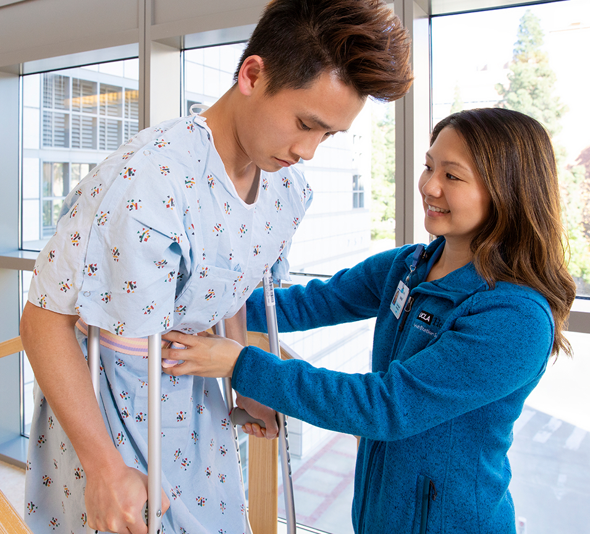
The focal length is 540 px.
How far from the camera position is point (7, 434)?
3.43 metres

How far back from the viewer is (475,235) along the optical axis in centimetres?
124

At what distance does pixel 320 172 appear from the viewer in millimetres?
2457

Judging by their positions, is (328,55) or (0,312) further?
(0,312)

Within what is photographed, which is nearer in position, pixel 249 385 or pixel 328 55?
pixel 328 55

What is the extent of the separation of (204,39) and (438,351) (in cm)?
188

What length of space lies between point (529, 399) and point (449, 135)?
128 centimetres

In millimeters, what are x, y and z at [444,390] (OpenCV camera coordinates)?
(301, 248, 1088)

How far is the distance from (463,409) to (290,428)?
1.71 meters

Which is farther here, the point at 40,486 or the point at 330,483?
the point at 330,483

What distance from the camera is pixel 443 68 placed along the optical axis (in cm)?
205

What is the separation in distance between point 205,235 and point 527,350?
683 millimetres

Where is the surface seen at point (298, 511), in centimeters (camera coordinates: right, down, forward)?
(2, 119, 263)

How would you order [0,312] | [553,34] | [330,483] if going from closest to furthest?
[553,34]
[330,483]
[0,312]

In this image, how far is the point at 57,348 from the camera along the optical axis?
931 mm

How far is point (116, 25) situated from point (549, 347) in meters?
2.37

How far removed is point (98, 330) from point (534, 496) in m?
1.83

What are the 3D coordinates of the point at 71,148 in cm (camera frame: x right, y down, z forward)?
(-136, -73, 330)

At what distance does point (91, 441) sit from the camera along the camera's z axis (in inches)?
37.1

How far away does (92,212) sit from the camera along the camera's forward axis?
2.94 ft

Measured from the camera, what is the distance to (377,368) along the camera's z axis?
141cm

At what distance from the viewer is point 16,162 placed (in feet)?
11.2

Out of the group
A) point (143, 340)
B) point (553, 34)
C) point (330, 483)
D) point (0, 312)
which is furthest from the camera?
point (0, 312)
